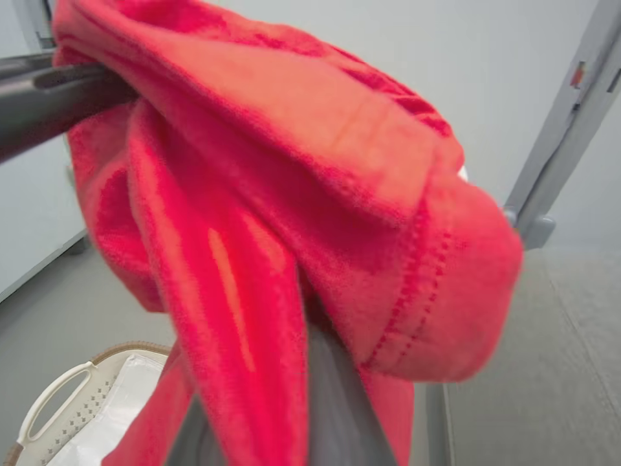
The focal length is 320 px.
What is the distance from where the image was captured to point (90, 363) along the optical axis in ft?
1.328

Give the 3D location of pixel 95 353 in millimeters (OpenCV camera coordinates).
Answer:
(-422, 238, 570)

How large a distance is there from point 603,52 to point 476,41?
0.180 meters

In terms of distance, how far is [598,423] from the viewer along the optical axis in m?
0.255

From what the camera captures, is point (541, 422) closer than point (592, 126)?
Yes

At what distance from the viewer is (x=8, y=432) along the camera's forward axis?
1.437 feet

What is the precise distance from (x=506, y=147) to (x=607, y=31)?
201 millimetres

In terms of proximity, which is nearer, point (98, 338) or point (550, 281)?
point (550, 281)

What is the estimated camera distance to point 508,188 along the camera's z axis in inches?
25.26

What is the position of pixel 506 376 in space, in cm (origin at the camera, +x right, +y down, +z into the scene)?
(19.8, 14.6, 34.5)

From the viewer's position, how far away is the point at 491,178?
2.094ft

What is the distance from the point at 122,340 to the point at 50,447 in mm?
257

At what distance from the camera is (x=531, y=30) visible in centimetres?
49.7

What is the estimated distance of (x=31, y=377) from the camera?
1.689 feet

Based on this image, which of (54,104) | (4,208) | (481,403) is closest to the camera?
(54,104)

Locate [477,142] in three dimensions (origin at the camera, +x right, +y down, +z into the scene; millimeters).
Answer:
(298, -162, 606)

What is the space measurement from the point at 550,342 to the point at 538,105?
1.366 ft

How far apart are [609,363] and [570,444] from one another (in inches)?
3.00

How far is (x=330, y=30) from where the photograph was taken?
539 mm

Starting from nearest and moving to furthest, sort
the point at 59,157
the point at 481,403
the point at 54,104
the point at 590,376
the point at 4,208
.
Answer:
1. the point at 54,104
2. the point at 590,376
3. the point at 481,403
4. the point at 4,208
5. the point at 59,157

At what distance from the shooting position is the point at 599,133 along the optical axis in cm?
56.5

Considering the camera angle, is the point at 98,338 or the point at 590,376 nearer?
the point at 590,376

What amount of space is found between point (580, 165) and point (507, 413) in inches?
19.30
